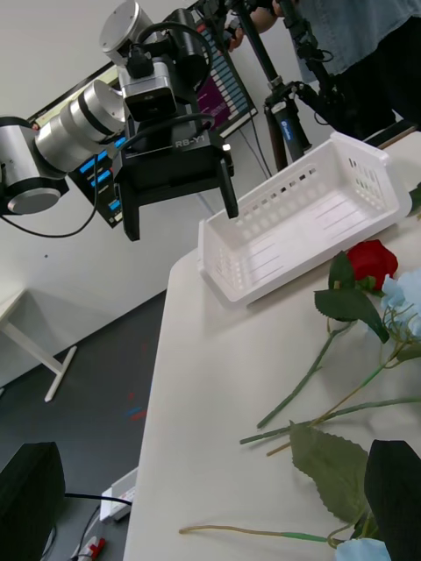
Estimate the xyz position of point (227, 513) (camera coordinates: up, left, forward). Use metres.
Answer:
(-0.265, -0.025, 0.391)

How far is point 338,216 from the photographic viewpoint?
694mm

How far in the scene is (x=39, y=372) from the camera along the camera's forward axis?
10.950 ft

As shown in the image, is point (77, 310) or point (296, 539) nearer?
point (296, 539)

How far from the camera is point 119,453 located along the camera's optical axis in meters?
1.823

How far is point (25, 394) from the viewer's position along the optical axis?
315.3 centimetres

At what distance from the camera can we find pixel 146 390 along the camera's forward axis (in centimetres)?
208.7

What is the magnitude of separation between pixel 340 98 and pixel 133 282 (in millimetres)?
2206

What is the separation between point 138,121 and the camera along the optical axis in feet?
1.150

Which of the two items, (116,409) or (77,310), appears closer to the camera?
(116,409)

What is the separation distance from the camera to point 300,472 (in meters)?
0.376

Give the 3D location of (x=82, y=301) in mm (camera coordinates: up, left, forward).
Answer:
(-168, 1064, 2977)

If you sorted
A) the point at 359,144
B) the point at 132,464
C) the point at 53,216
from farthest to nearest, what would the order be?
the point at 53,216 → the point at 132,464 → the point at 359,144

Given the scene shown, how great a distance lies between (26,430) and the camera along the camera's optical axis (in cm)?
263.1

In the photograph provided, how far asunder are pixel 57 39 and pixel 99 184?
0.896 metres

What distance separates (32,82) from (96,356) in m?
1.992

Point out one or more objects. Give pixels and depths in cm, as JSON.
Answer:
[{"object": "slotted tray", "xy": [297, 218], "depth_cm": 78.7}]

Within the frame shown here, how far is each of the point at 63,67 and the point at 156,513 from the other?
7.664ft
